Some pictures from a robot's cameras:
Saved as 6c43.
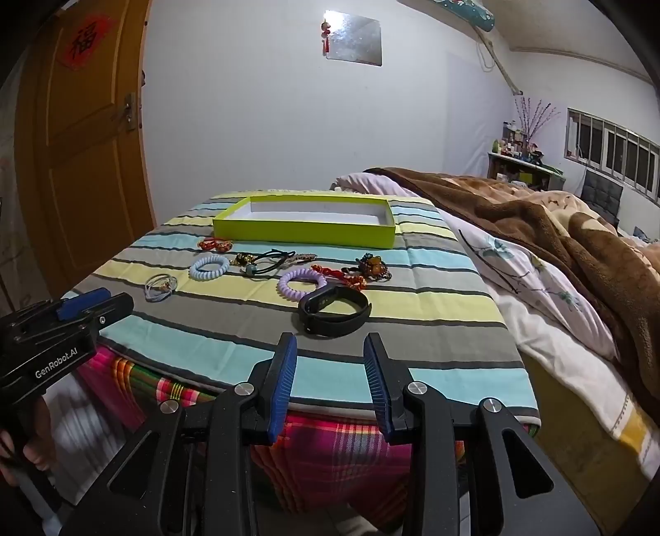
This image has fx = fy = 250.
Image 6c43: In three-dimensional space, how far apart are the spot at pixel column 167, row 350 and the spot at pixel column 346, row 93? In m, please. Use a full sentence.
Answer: The real-world distance between the spot at pixel column 167, row 350 and the spot at pixel column 346, row 93 is approximately 1.65 m.
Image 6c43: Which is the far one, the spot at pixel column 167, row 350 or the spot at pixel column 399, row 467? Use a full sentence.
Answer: Of the spot at pixel column 167, row 350 and the spot at pixel column 399, row 467, the one with the larger depth is the spot at pixel column 167, row 350.
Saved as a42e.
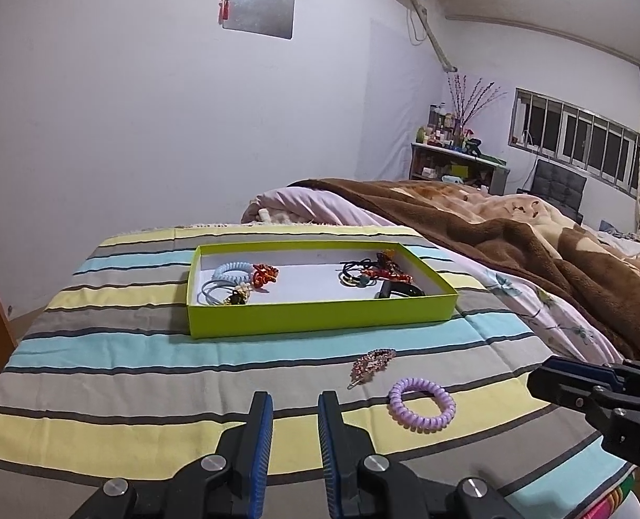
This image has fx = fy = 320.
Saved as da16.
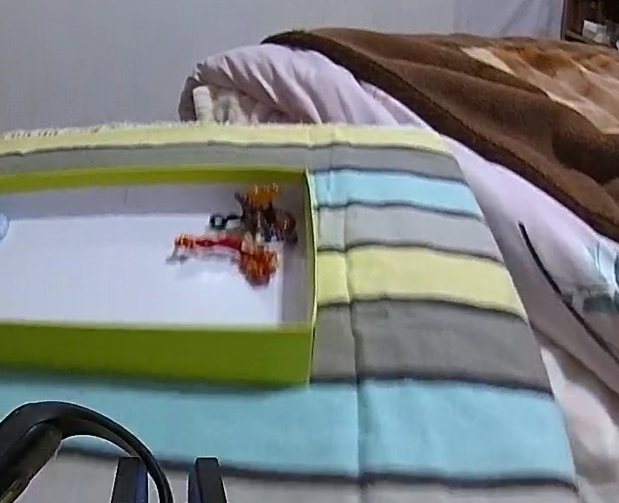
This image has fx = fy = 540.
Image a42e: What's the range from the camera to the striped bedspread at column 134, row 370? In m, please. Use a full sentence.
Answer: Relative to the camera, the striped bedspread at column 134, row 370 sits at a depth of 0.22 m.
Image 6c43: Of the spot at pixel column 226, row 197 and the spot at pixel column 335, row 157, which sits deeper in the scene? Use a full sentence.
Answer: Depth comparison of the spot at pixel column 226, row 197 and the spot at pixel column 335, row 157: the farther is the spot at pixel column 335, row 157.
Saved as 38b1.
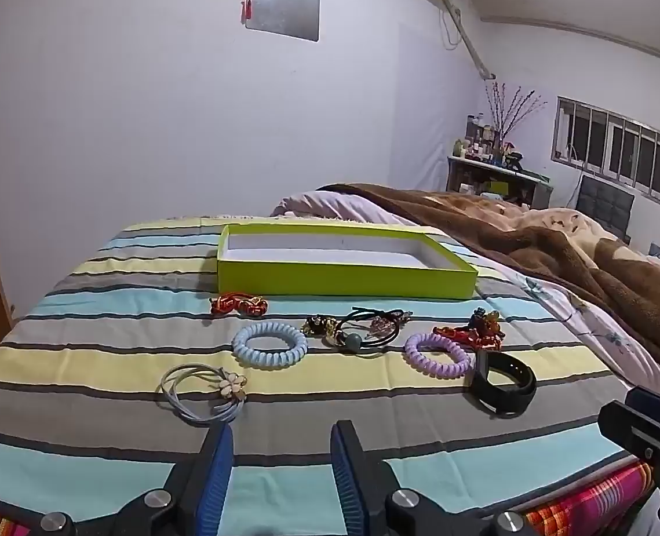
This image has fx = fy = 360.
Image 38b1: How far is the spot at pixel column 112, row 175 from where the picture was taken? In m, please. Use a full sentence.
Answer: Relative to the camera, the spot at pixel column 112, row 175 sits at a depth of 1.15 m.
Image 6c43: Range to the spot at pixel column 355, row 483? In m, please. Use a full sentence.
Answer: The scene depth at the spot at pixel column 355, row 483 is 0.13 m.
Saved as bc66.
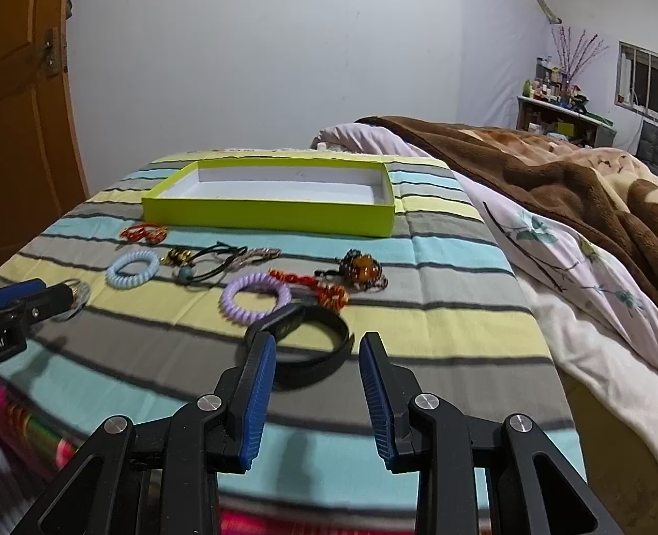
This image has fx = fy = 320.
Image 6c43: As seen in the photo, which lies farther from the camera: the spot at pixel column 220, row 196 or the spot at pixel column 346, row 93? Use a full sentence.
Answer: For the spot at pixel column 220, row 196 versus the spot at pixel column 346, row 93, the deeper object is the spot at pixel column 346, row 93.
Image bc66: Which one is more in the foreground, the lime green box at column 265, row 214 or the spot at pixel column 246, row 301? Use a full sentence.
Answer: From the camera's viewpoint, the closer of the lime green box at column 265, row 214 and the spot at pixel column 246, row 301 is the spot at pixel column 246, row 301.
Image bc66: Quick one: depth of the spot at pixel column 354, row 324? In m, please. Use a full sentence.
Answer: The depth of the spot at pixel column 354, row 324 is 0.21 m.
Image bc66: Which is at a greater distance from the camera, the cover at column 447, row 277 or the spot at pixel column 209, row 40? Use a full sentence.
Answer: Of the cover at column 447, row 277 and the spot at pixel column 209, row 40, the more distant from the viewpoint is the spot at pixel column 209, row 40.
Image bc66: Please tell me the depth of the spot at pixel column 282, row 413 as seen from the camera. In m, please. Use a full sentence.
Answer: The spot at pixel column 282, row 413 sits 0.15 m from the camera.
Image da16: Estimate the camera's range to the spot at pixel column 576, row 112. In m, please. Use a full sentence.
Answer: The spot at pixel column 576, row 112 lies at roughly 0.61 m from the camera.
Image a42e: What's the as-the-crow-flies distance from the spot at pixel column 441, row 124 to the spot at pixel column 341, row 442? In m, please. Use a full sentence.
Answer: The spot at pixel column 341, row 442 lies at a distance from the spot at pixel column 441, row 124 of about 2.96 m.
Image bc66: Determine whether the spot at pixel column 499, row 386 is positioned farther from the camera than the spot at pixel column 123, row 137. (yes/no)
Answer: No
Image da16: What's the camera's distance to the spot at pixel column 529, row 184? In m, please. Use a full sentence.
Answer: The depth of the spot at pixel column 529, row 184 is 0.52 m.
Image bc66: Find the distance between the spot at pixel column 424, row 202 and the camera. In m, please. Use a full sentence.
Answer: The distance from the camera to the spot at pixel column 424, row 202 is 0.38 m.
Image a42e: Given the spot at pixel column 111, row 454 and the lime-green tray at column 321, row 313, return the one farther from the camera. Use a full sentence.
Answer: Between the lime-green tray at column 321, row 313 and the spot at pixel column 111, row 454, the one that lies farther from the camera is the lime-green tray at column 321, row 313.
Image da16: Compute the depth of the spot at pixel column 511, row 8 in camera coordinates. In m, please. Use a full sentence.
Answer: Seen from the camera, the spot at pixel column 511, row 8 lies at a depth of 1.90 m.
